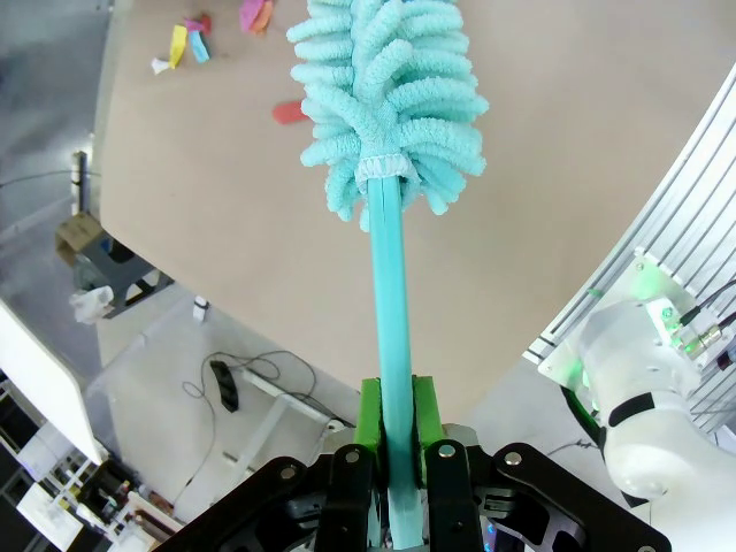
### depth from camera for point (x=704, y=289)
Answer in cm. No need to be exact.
46 centimetres.

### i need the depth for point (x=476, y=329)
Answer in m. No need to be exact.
0.44 metres.

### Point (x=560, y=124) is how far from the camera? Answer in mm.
316 millimetres.

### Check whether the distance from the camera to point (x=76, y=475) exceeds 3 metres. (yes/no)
Yes.

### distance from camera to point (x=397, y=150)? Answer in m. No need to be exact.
0.11 metres.

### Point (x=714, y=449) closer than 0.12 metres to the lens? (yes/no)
No.

